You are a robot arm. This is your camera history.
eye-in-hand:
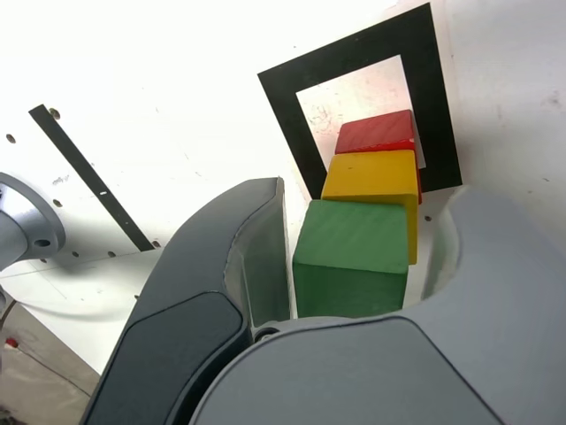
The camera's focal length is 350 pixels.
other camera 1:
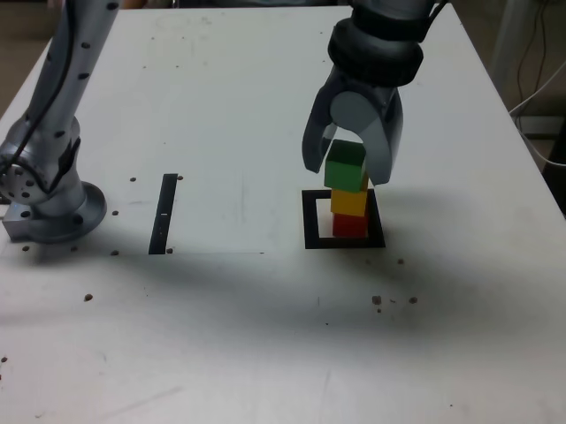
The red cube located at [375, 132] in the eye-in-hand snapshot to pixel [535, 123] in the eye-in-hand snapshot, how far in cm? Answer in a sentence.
The estimated distance from pixel [535, 123] in the eye-in-hand snapshot to the red cube located at [375, 132] in the eye-in-hand snapshot is 8.7cm.
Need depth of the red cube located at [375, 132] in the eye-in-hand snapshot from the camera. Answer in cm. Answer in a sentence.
Along the camera's viewing axis, the red cube located at [375, 132] in the eye-in-hand snapshot is 18.6cm out.
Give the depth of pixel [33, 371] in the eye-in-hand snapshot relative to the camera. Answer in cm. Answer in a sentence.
The range from the camera to pixel [33, 371] in the eye-in-hand snapshot is 275.1cm.
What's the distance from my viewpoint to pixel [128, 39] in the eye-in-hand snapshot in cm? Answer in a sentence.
Looking through the camera, pixel [128, 39] in the eye-in-hand snapshot is about 21.4cm away.
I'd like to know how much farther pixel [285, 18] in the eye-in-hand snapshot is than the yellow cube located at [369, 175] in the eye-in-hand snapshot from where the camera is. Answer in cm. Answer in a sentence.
Along the depth axis, pixel [285, 18] in the eye-in-hand snapshot lies beyond the yellow cube located at [369, 175] in the eye-in-hand snapshot by 2.9cm.
